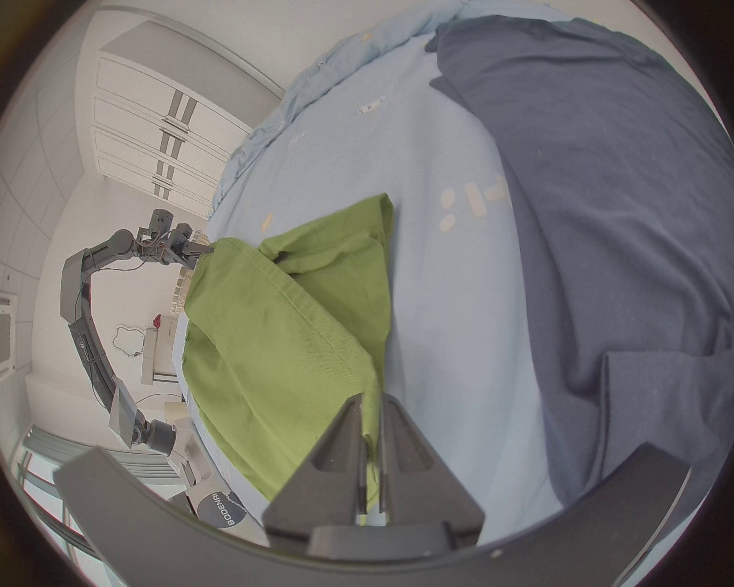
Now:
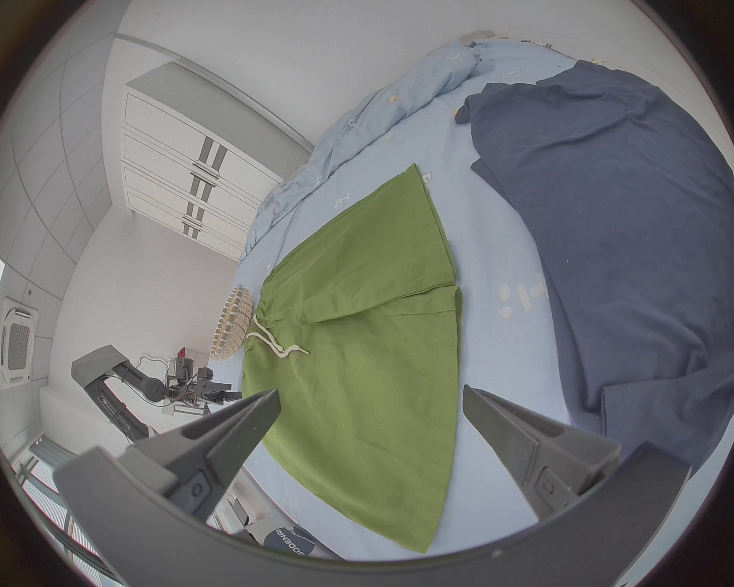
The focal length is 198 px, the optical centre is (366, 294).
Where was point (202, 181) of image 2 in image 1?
[171, 137]
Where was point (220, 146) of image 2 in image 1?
[190, 98]
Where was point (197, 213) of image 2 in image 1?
[167, 172]
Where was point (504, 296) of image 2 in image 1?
[447, 203]
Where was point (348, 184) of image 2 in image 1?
[307, 122]
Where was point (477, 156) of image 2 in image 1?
[439, 74]
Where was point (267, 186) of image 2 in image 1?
[238, 138]
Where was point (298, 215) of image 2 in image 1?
[259, 162]
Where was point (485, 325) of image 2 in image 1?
[416, 241]
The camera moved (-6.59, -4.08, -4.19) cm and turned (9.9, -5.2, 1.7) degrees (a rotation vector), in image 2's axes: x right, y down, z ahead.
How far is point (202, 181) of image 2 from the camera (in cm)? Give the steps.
In image 1: (171, 137)
Lens distortion: too large to triangulate
Estimated depth ≈ 117.5 cm
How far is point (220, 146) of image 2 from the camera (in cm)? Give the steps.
In image 1: (190, 98)
Lens distortion: too large to triangulate
Estimated depth ≈ 93.8 cm
